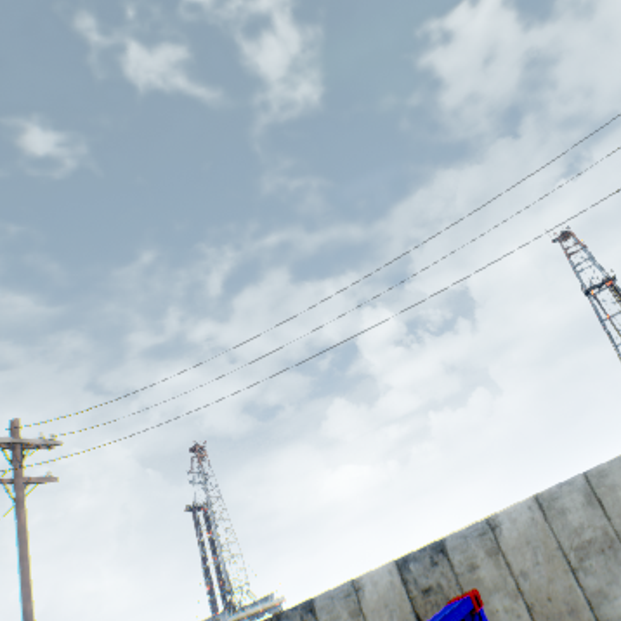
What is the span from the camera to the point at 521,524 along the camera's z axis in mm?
12431

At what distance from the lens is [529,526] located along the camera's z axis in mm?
12332

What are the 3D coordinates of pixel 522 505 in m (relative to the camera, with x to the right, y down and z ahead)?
(4.89, 4.35, 12.49)

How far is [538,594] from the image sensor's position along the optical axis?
39.3 ft

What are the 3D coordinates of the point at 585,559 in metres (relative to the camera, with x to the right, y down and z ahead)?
(5.90, 5.22, 11.65)

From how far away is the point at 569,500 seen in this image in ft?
39.5

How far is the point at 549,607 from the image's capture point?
1181 centimetres

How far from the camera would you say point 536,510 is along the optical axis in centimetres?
1233

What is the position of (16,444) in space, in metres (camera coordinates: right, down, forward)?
(-6.85, 3.09, 14.57)

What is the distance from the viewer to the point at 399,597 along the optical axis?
529 inches

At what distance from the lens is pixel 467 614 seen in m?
4.38

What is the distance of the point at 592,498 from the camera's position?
38.8 feet

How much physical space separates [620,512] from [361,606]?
6371mm
